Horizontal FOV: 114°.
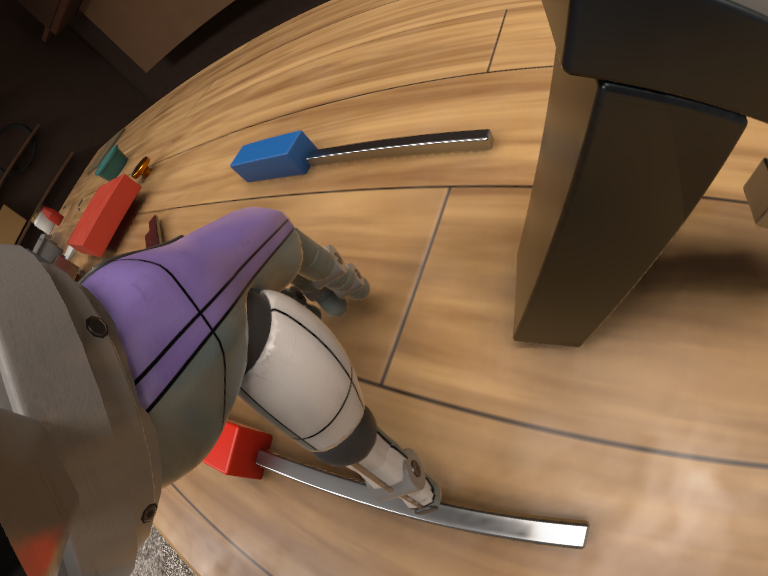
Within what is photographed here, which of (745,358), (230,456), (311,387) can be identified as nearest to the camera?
(311,387)

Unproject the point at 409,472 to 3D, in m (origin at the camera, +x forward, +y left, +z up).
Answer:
(0.123, -0.009, -0.064)

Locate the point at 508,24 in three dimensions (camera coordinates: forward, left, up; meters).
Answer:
(0.327, -0.132, 0.278)

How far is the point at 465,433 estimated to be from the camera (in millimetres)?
178

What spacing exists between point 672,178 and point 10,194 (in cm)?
410.4

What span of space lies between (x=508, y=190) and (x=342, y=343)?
0.471 ft

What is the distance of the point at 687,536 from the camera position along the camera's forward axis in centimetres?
10.3

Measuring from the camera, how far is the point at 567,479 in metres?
0.144

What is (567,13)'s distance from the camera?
0.148 feet

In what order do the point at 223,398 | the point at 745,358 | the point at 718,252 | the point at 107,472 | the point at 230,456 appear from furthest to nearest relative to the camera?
the point at 230,456 > the point at 718,252 > the point at 745,358 > the point at 223,398 > the point at 107,472

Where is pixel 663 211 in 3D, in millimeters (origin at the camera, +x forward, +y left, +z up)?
(76, -68, 19)

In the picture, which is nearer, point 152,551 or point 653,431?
point 653,431

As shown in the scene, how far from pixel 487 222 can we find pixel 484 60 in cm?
19.6

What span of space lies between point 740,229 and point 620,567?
7.08 inches

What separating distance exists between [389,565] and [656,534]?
0.421 feet

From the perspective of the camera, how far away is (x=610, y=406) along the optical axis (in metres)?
0.149

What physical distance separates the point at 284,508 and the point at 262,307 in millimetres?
176

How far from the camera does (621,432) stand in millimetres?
141

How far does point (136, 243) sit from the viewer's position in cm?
53.3

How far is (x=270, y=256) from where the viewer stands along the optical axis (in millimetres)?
105

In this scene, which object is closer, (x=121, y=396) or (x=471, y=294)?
(x=121, y=396)

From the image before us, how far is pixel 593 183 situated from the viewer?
0.248ft

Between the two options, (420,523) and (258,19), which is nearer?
(420,523)
